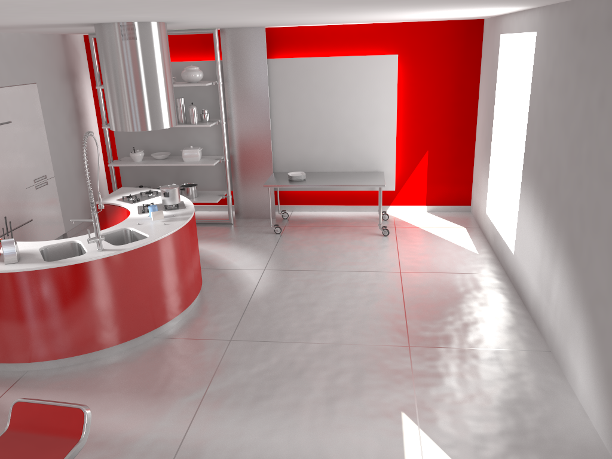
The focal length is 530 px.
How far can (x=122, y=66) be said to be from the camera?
15.6 ft

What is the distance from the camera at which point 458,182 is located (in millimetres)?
7554

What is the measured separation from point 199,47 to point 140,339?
14.7 feet

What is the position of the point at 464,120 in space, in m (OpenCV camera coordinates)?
(2.17, -1.50, 7.26)

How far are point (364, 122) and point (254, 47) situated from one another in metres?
1.76

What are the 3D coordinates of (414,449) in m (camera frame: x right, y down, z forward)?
(0.66, 1.35, 3.24)

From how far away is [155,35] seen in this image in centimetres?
478

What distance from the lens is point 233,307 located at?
16.7 ft

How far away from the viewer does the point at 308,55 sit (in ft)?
23.7

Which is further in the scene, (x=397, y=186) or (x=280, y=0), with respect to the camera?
(x=397, y=186)

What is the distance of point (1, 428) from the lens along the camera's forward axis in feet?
11.7

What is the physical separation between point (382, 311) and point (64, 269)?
2.73m

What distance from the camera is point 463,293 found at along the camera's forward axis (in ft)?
17.1

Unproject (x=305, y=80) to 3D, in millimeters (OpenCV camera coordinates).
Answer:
(-12, -1982, 7046)

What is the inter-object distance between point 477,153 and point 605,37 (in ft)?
13.1

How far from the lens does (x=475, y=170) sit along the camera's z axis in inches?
289

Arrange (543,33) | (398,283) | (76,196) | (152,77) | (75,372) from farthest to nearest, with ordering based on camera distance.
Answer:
(76,196), (398,283), (152,77), (543,33), (75,372)

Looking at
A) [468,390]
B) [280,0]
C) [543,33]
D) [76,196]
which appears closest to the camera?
[280,0]

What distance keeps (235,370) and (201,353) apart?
41 cm

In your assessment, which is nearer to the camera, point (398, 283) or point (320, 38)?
point (398, 283)

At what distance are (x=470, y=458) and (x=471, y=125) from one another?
514 centimetres

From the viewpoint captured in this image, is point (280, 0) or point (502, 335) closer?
point (280, 0)

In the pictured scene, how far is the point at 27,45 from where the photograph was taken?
6.30 meters
